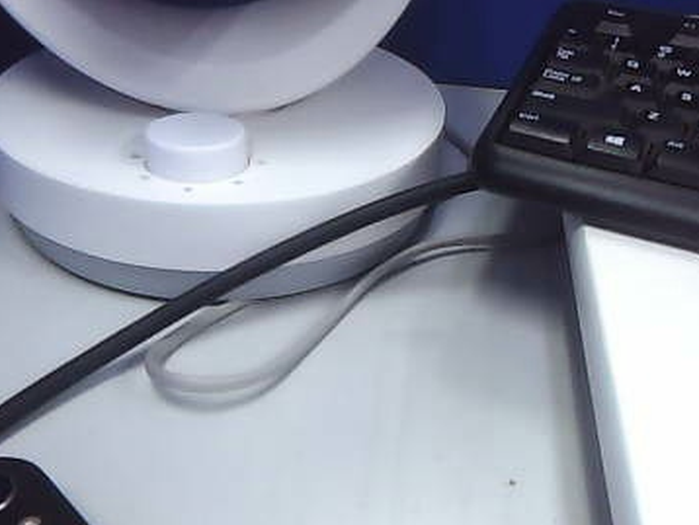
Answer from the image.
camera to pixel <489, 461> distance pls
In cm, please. Approximately 26.7cm.
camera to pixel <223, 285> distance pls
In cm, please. Approximately 30.6cm.
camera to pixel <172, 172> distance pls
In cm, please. Approximately 32.6cm.
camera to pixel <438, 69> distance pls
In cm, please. Approximately 55.6cm.
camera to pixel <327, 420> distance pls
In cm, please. Approximately 27.9cm.
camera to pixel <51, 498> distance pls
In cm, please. Approximately 21.7cm.
